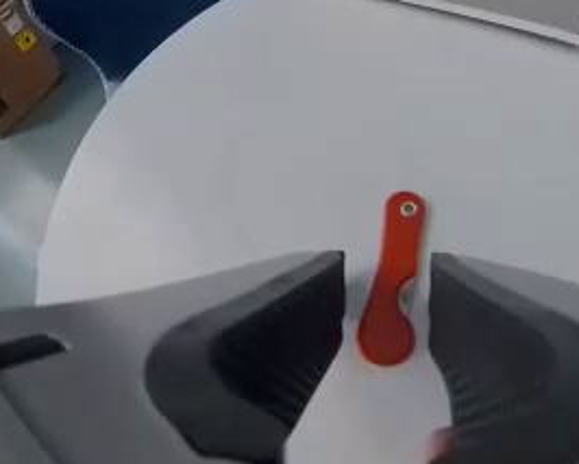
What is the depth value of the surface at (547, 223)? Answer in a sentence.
Relative to the camera, the surface at (547, 223) sits at a depth of 10.4 centimeters.
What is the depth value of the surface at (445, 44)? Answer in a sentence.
Relative to the camera, the surface at (445, 44) sits at a depth of 15.1 centimeters.
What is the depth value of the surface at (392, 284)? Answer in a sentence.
Relative to the camera, the surface at (392, 284) sits at a depth of 12.2 centimeters.
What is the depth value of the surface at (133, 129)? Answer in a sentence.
Relative to the camera, the surface at (133, 129) sits at a depth of 19.7 centimeters.
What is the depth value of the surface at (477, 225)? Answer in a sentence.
Relative to the camera, the surface at (477, 225) sits at a depth of 11.4 centimeters.
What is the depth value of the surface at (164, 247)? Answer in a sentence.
Relative to the camera, the surface at (164, 247) sits at a depth of 15.6 centimeters.
